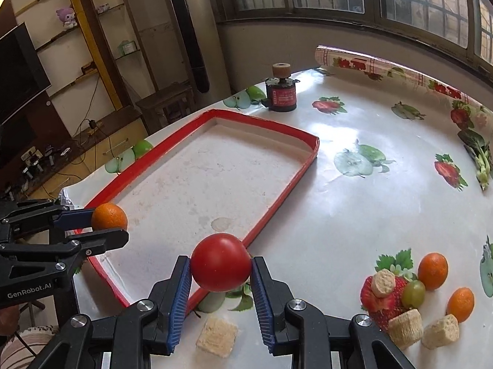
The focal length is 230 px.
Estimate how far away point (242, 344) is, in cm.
16.4
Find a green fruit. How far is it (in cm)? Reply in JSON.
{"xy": [142, 146], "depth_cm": 37.5}
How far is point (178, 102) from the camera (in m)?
1.71
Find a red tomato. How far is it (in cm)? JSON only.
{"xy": [220, 260], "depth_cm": 10.8}
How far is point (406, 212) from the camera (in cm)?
20.2
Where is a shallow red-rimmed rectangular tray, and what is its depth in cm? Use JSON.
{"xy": [224, 172], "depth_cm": 30.2}
